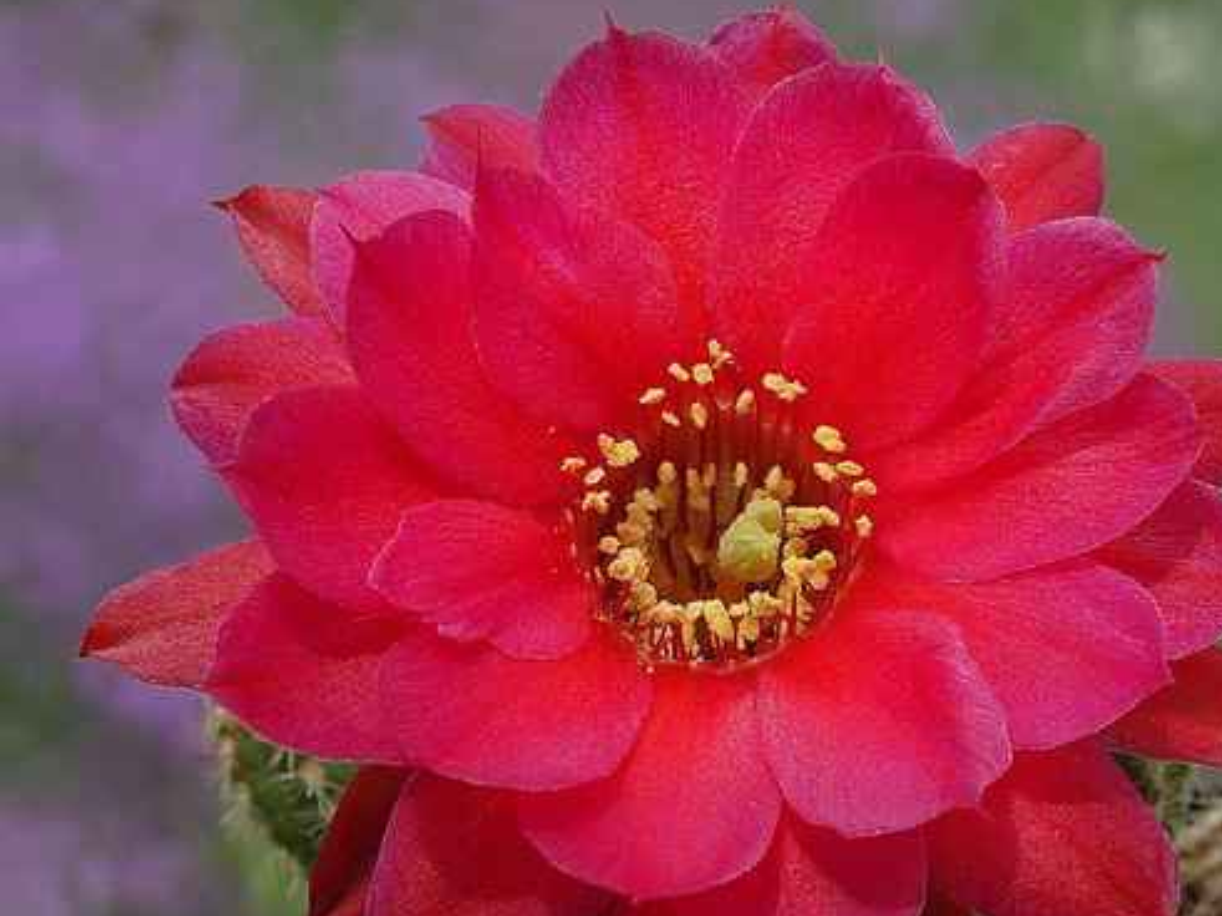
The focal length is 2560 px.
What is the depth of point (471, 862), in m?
0.125
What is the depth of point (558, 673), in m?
0.128
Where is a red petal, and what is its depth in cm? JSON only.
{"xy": [1046, 643], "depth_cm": 12.6}
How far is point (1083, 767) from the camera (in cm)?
12.8
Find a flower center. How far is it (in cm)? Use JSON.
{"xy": [720, 516], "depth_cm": 15.0}
